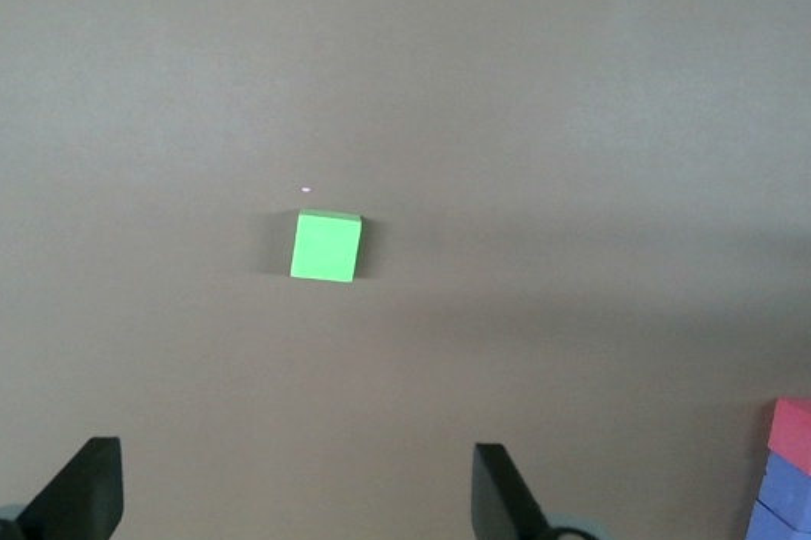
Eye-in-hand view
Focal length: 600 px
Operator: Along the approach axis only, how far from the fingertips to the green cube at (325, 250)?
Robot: About 40.8 centimetres
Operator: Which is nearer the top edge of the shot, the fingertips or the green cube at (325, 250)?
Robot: The green cube at (325, 250)
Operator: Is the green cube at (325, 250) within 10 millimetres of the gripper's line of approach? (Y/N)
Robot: N
